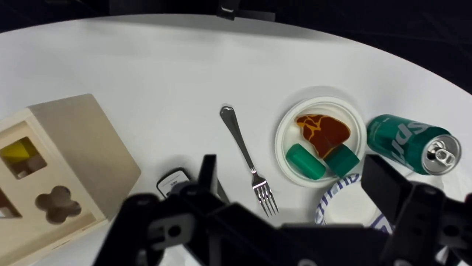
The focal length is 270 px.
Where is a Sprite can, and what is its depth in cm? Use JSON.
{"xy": [402, 140], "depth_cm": 38.1}
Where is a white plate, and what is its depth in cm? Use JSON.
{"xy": [281, 147], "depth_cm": 43.0}
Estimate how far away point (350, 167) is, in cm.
42.4
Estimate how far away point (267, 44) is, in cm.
40.1
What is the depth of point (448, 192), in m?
0.486
